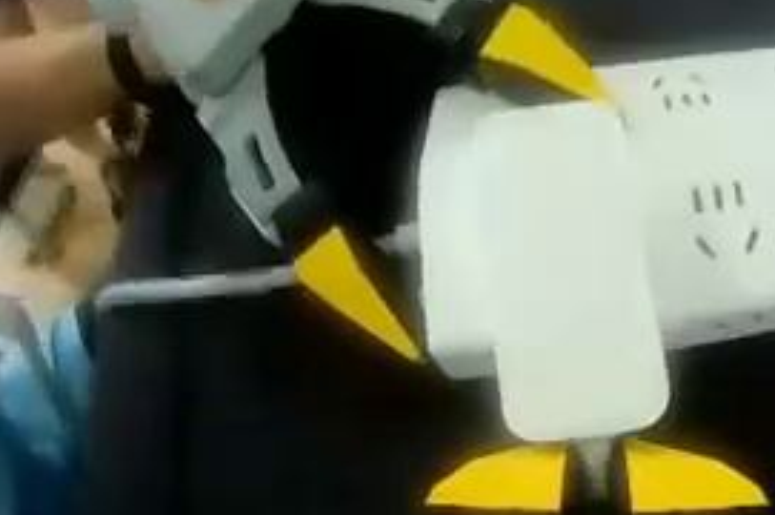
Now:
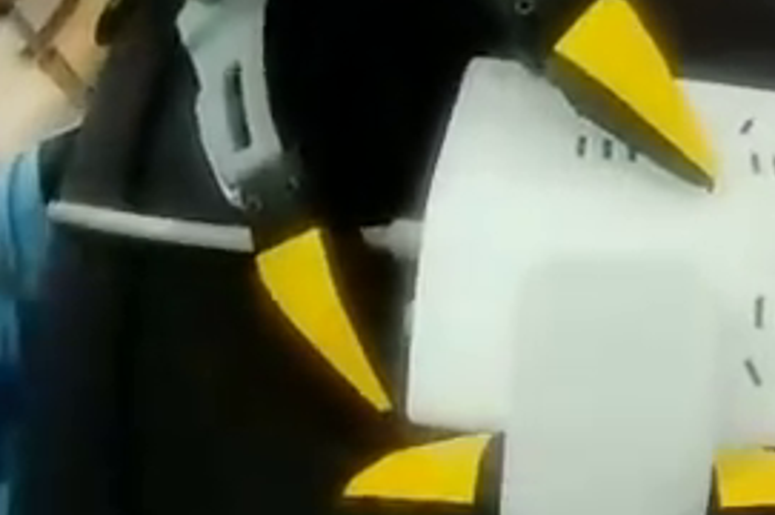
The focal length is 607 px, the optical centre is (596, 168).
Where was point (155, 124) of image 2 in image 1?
[188, 207]
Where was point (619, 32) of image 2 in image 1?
[527, 32]
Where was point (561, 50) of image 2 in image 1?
[486, 53]
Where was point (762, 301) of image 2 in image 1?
[696, 191]
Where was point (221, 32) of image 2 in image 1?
[234, 114]
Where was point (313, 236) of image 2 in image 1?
[335, 232]
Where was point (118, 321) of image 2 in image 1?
[172, 366]
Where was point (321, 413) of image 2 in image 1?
[360, 392]
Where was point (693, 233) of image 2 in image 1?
[628, 157]
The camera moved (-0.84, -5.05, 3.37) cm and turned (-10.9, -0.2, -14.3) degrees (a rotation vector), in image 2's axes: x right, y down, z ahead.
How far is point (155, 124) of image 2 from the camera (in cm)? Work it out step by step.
Match in image 1: (188, 207)
Lens distortion: too large to triangulate
Depth ≈ 17.5 cm
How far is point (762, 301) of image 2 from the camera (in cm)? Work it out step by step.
Match in image 1: (696, 191)
Lens distortion: small
With the camera's turn undone = (696, 191) rotated by (10.9, 0.2, 14.3) degrees = (704, 101)
Shift in y = 101 − 301 = -200 px
Pixels from centre = 101 − 168 = -67 px
Depth = (focal length × move down − pixels from centre × move ahead) / shift = (607 × (-5.05) − (-67) × 3.37) / (-200) = (-3065.35 − (-225.79)) / (-200) = -2839.56 / (-200) = 14.2 cm
